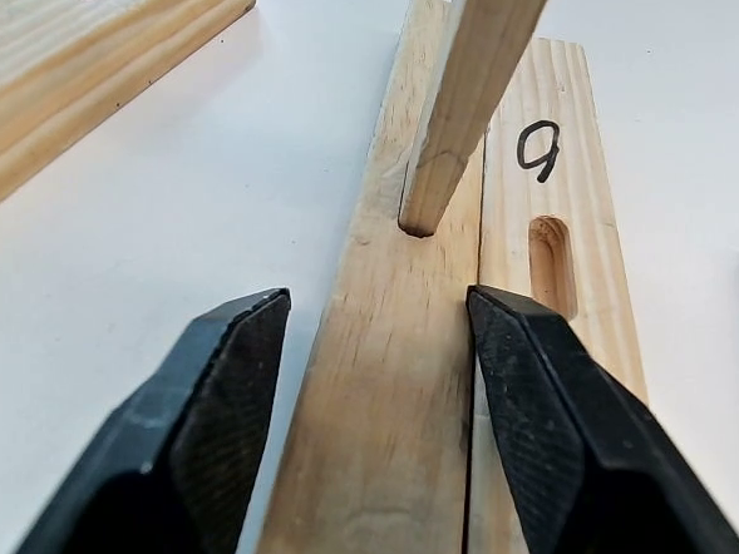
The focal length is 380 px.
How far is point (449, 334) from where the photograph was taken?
9.6cm

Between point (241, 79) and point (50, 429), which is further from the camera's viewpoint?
point (241, 79)

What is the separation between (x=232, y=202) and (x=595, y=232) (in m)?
0.113

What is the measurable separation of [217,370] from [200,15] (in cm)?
17.7

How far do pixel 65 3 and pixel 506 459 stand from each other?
214mm

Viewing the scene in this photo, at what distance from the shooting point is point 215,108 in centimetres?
15.2

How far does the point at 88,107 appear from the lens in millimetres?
144

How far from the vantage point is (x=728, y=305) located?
4.69 inches

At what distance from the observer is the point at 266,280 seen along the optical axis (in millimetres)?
115

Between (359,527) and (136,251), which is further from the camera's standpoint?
(136,251)

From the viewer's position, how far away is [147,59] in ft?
0.516

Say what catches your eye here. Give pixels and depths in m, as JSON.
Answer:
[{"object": "leg", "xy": [383, 397], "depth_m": 0.086}, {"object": "crossbar", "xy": [472, 85], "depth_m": 0.068}]

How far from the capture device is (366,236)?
108mm

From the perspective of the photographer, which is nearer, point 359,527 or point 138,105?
point 359,527

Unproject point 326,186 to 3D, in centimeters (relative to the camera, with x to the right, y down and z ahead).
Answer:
(-1.5, -3.2, 13.5)

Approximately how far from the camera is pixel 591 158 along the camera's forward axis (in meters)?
0.128

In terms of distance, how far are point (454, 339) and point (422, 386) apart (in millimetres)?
15

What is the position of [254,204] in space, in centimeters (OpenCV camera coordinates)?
(-3.8, -2.4, 12.8)
